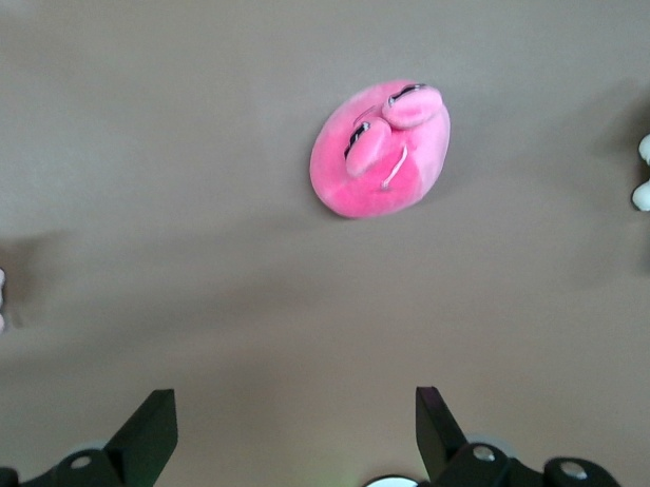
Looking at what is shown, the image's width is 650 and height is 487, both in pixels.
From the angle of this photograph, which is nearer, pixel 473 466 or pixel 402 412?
pixel 473 466

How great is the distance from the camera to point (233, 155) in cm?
59.2

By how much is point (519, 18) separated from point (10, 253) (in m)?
0.820

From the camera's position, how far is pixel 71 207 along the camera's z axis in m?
0.608

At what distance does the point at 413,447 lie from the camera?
2.285ft

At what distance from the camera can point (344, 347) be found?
2.153ft

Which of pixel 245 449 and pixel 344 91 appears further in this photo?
pixel 245 449

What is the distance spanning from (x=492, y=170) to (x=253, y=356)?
0.467 metres

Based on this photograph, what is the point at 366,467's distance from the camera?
705 millimetres

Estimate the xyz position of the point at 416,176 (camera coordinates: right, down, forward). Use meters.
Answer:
(0.107, -0.079, 0.480)

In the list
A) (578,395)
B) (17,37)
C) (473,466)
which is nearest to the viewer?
(473,466)

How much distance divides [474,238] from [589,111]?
23.9cm

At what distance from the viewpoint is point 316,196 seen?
0.605 metres

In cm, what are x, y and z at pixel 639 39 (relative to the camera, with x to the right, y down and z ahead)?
(43.1, -27.9, 55.9)

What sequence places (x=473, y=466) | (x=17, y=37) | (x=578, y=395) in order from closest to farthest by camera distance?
(x=473, y=466) < (x=17, y=37) < (x=578, y=395)

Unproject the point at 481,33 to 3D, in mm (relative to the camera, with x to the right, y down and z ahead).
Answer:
(215, -288, 557)

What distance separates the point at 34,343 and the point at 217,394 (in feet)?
1.010

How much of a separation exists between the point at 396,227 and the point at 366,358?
220mm

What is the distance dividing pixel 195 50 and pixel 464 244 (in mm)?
478

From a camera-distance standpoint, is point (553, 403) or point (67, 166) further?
point (553, 403)

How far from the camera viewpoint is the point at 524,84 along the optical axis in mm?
572

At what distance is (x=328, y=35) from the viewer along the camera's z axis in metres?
0.558

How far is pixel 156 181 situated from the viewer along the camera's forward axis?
60.0 cm
